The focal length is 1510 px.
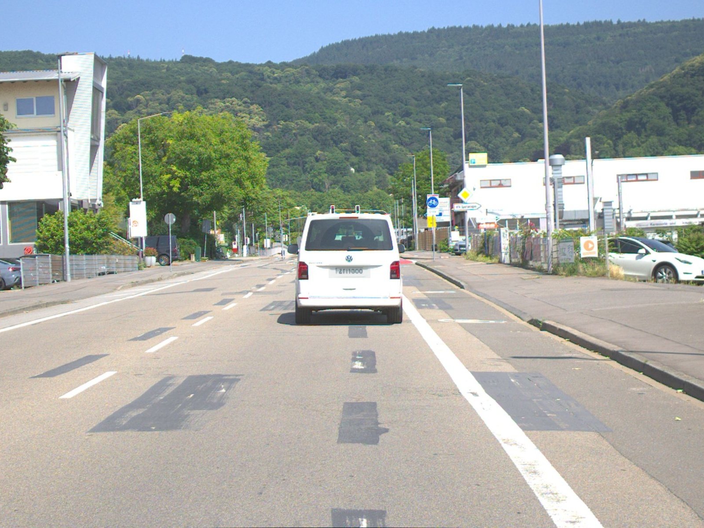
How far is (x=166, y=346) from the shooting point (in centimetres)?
2180

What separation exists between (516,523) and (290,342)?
14.2 meters

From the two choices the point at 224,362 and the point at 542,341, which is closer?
the point at 224,362

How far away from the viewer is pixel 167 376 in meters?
17.2

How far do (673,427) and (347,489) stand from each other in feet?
13.2

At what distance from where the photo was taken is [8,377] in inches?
709

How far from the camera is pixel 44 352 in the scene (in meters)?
21.9

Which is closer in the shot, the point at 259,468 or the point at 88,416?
the point at 259,468

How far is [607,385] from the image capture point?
51.6ft

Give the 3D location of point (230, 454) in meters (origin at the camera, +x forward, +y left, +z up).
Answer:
(10.77, 0.87, -1.35)

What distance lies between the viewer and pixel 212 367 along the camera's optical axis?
18216 mm

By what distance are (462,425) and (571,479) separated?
294 cm

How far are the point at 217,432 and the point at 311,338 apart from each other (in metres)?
11.3

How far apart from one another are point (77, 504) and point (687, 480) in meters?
3.79

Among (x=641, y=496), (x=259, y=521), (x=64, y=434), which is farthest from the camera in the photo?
(x=64, y=434)

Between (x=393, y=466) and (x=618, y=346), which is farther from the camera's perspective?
(x=618, y=346)

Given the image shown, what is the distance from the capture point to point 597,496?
888 centimetres

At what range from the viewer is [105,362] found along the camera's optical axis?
64.7 ft

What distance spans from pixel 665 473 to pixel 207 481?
295cm

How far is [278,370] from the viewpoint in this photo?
17628 mm

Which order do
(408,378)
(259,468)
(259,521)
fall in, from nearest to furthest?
(259,521)
(259,468)
(408,378)

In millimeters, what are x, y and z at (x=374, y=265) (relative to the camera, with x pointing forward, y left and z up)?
(25560, -380, -34)

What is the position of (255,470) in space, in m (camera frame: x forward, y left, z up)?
(9.97, 0.64, -1.35)
